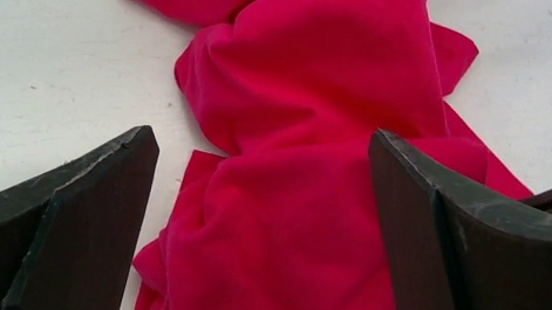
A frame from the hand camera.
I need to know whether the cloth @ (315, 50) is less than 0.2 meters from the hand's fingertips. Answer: Yes.
